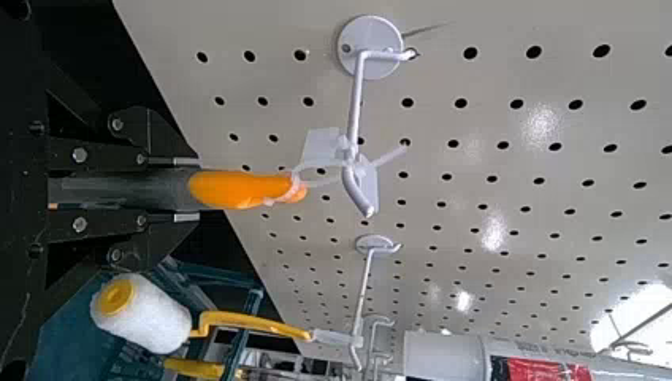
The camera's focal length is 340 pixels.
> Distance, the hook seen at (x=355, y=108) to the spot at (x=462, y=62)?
Around 2.8 in, point to point.
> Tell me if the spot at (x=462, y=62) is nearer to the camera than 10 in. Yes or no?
yes
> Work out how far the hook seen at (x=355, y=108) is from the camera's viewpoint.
Approximately 5.5 in.
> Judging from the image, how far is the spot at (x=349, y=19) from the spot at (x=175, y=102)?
I'd say 5.0 in.
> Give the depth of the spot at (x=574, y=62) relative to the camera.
About 6.4 in from the camera.
